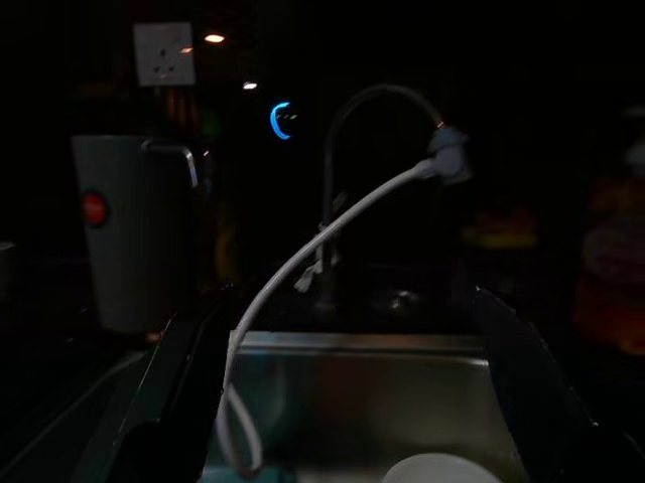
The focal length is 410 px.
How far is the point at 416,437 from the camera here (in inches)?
20.38

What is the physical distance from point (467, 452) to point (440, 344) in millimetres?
137

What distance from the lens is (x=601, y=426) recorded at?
63 millimetres

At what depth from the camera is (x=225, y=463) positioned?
51.2 cm

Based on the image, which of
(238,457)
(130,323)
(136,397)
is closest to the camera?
(136,397)

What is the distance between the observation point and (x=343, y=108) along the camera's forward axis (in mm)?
495

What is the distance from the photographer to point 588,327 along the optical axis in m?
0.478

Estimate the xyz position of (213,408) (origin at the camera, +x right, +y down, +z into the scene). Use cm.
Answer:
(-2.3, 3.7, 8.5)

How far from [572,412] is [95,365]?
0.505 meters

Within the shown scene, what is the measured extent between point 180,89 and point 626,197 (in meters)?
0.566

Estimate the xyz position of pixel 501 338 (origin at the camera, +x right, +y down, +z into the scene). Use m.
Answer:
(0.040, 0.024, 0.091)

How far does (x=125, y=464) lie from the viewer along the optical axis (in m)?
0.059

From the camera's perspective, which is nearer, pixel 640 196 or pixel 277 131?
pixel 640 196

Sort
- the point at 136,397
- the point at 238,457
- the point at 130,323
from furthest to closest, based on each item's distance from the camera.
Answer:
the point at 130,323 → the point at 238,457 → the point at 136,397

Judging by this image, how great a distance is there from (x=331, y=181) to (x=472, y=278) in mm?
236

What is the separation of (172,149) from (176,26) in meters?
0.241

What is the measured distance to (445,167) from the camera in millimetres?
414

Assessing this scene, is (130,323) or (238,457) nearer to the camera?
(238,457)

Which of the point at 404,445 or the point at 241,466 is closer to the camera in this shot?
the point at 241,466

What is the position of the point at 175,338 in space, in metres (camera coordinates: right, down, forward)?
(-0.027, 0.020, 0.076)

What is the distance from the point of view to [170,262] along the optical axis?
497 mm

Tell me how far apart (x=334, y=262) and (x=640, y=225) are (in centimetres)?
33.4

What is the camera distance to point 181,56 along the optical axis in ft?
1.839
